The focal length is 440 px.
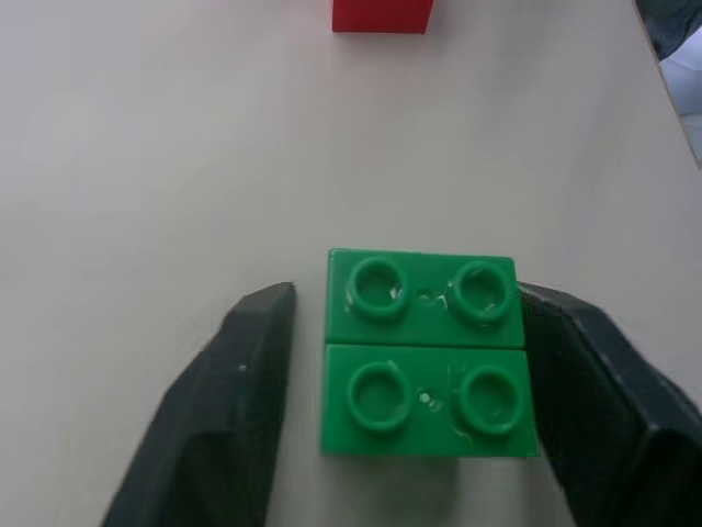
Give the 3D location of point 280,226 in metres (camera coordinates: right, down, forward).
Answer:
(-0.018, -0.010, 0.108)

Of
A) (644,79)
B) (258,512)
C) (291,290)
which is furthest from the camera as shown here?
(644,79)

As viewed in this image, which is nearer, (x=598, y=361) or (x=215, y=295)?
(x=598, y=361)

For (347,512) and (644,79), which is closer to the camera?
(347,512)

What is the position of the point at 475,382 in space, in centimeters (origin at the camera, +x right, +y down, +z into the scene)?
(2.1, 2.0, 7.3)

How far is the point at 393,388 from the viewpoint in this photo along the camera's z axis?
7.3cm

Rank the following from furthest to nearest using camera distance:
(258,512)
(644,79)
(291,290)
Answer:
(644,79) > (291,290) > (258,512)

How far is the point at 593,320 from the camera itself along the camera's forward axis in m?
0.076

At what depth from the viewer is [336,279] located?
83 mm

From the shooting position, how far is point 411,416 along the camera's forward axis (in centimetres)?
7.1

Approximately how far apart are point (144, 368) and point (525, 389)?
0.257 ft

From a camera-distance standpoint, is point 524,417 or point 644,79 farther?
point 644,79

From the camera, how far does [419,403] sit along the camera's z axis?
0.072 metres

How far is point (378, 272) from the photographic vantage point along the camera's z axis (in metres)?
0.084

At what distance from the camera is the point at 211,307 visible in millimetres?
100

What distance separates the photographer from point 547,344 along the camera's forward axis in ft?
0.272

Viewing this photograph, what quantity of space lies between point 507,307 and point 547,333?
0.52 inches

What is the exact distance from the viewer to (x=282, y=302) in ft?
0.294

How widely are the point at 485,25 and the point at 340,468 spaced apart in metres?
0.137

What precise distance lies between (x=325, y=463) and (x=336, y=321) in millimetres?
31

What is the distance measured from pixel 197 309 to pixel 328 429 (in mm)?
45

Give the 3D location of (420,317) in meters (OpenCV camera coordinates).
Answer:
(0.013, 0.010, 0.079)
